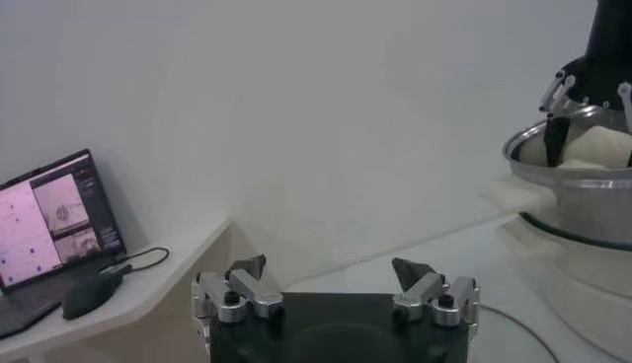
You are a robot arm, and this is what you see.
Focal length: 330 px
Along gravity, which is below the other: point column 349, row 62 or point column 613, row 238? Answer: point column 613, row 238
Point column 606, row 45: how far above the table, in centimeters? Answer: approximately 30.3cm
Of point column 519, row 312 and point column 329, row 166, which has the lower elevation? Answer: point column 519, row 312
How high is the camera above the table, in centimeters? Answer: approximately 35.7cm
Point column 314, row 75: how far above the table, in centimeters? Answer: approximately 40.6cm
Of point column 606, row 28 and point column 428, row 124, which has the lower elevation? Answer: point column 428, row 124
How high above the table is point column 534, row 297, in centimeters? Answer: approximately 0.0cm
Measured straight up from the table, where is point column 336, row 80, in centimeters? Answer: approximately 38.0cm
